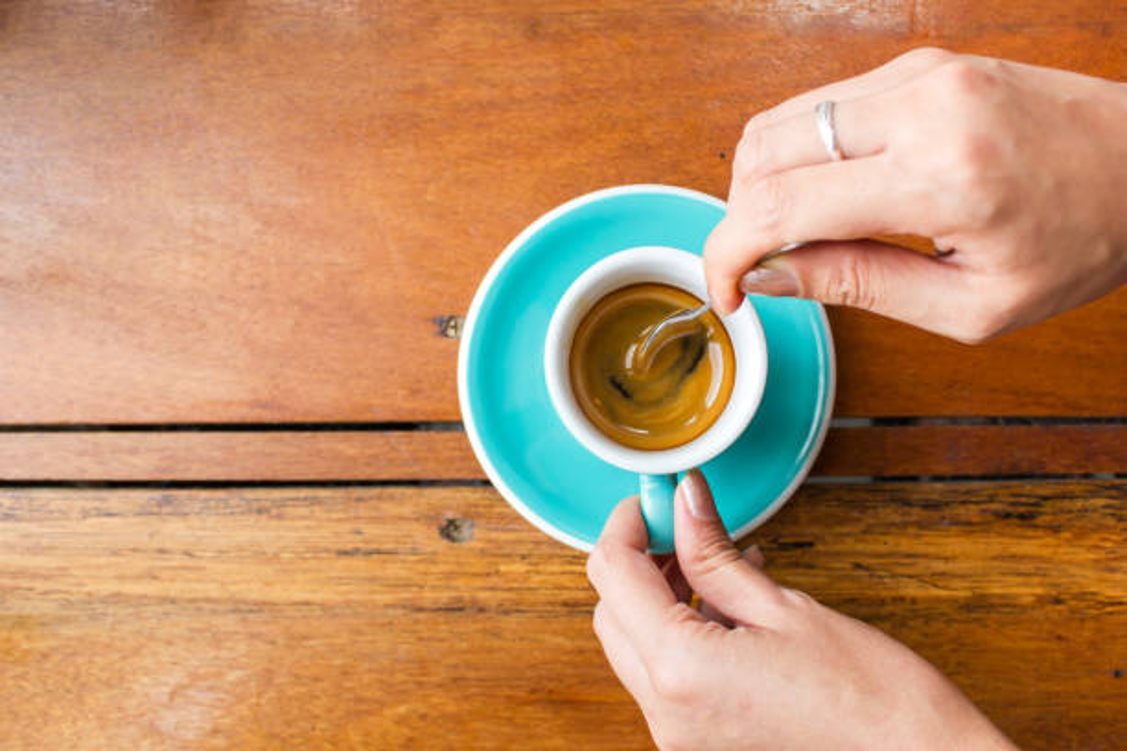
The estimated depth of the metal spoon @ <673, 321> from the camera is 286 mm.
The depth of the blue saucer is 286 mm.
Out of the white espresso cup and the spot at <1081, 43>, closest to the camera is the white espresso cup.
Looking through the camera, the spot at <46, 411> is about 303 mm away.
The distance between the camera and the spot at <857, 595> comes out to 294 mm.
The spot at <1113, 0> sits 299 mm from the camera.
In the real scene, the white espresso cup @ <698, 446> and the blue saucer @ <533, 418> are separated by 54 mm, point to point.
